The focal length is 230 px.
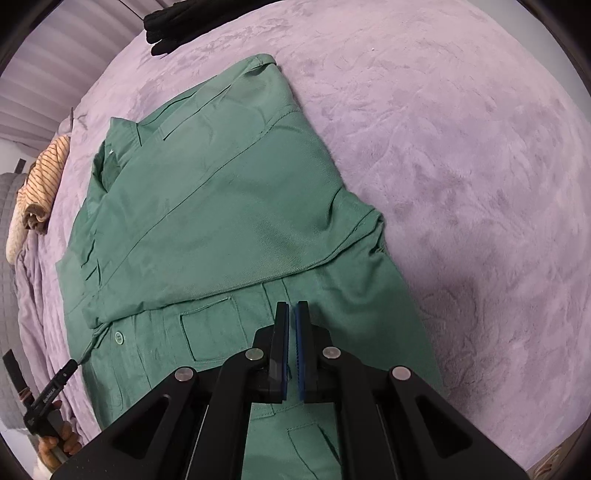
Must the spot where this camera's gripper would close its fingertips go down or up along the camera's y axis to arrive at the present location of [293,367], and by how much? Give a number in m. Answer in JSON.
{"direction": "down", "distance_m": 0.028}

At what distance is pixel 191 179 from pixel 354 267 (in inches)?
6.03

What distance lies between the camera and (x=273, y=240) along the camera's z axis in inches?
5.64

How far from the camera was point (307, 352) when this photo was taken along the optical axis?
2.89 inches

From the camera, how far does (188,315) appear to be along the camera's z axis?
16.2cm

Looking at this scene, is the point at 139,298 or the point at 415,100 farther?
the point at 139,298

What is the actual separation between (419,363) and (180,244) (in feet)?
0.63

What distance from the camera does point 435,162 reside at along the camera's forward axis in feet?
0.37

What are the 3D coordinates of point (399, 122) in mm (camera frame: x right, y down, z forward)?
(75, -88, 123)

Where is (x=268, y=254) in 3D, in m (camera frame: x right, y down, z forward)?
(-0.013, 0.002, 0.144)

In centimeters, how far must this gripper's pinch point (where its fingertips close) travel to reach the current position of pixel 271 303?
1.6

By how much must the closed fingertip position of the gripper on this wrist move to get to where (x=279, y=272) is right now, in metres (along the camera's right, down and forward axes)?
(-0.008, -0.024, 0.010)

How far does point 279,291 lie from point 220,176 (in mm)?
100

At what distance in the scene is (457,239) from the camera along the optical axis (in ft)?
0.34

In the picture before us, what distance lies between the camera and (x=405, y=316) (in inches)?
4.27

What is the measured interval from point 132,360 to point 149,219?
0.15 metres

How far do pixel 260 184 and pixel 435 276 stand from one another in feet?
0.41

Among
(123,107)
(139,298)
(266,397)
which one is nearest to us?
(266,397)

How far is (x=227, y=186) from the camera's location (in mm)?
163

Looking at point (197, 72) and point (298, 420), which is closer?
point (298, 420)

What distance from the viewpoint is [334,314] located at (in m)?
0.12

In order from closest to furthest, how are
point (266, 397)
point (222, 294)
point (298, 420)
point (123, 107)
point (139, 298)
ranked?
point (266, 397)
point (298, 420)
point (222, 294)
point (139, 298)
point (123, 107)

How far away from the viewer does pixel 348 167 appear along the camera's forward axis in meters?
0.14

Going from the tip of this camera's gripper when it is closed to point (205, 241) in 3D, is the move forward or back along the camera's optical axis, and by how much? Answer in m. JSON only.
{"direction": "forward", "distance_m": 0.036}

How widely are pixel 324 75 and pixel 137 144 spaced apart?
0.23 m

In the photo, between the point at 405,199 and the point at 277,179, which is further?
the point at 277,179

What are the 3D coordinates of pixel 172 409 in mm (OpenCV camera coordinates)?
(-32, 43, 45)
